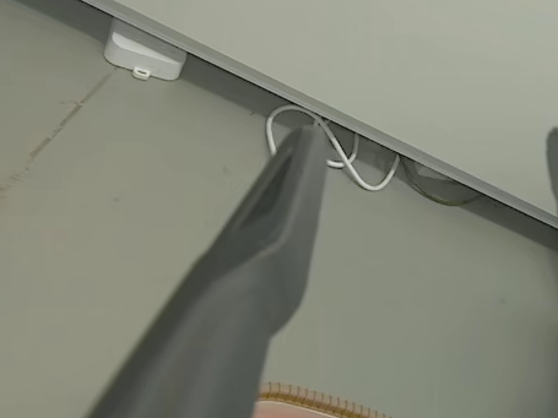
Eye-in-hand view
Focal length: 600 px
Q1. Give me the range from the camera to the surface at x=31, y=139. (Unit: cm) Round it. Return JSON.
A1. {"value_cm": 71}

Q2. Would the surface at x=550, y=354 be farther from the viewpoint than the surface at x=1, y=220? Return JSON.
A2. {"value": true}

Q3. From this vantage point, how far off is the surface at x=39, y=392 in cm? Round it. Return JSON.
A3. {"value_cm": 57}

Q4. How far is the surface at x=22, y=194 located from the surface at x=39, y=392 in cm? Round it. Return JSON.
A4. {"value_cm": 20}

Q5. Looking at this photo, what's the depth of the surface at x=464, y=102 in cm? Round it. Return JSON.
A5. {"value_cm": 76}

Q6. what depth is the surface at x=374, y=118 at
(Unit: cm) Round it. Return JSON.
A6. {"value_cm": 81}

